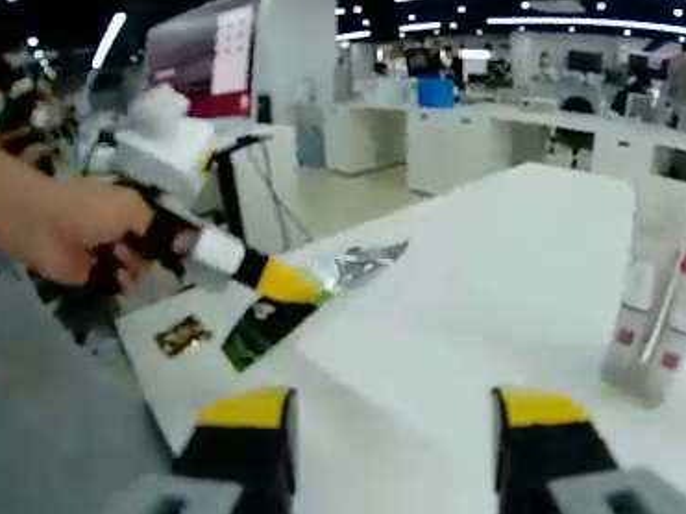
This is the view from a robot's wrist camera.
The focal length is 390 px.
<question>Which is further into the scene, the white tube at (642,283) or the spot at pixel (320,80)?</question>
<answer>spot at pixel (320,80)</answer>
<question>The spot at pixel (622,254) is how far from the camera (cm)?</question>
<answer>49</answer>
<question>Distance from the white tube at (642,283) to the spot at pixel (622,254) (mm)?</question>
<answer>311</answer>
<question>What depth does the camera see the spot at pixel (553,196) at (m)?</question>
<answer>0.77</answer>
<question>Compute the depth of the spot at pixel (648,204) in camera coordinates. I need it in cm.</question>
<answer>24</answer>
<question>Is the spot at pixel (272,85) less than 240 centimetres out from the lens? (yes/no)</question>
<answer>no</answer>
